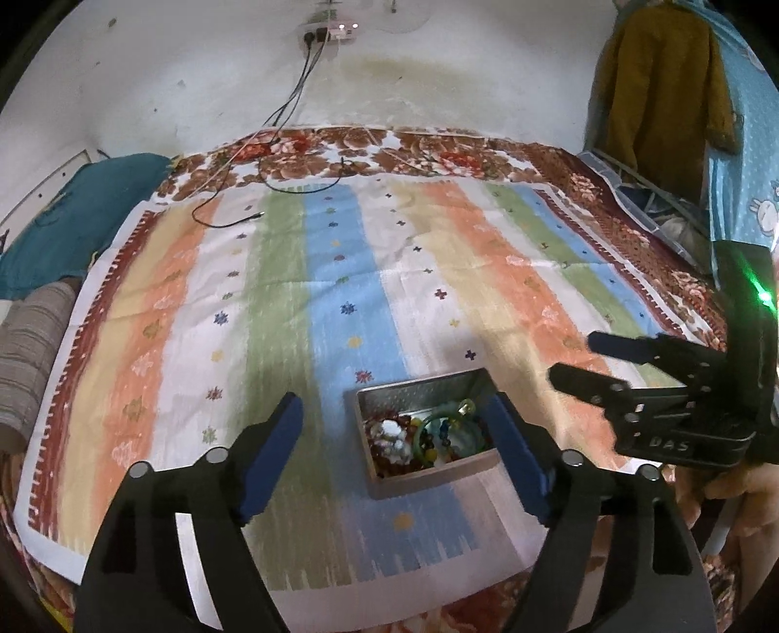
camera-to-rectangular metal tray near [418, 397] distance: 12.2 inches
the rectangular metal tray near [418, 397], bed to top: 2.2 inches
